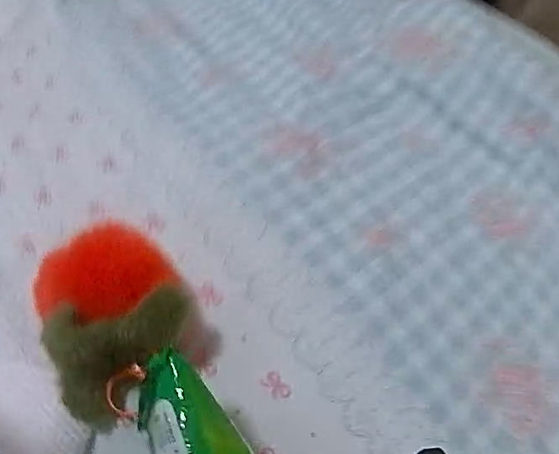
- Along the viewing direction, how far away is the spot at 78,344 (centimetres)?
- 20.1 centimetres
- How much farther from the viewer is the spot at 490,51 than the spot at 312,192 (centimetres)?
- 5.5 centimetres
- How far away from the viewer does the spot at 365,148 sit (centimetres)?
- 35.1 centimetres
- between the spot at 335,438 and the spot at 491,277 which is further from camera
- the spot at 491,277
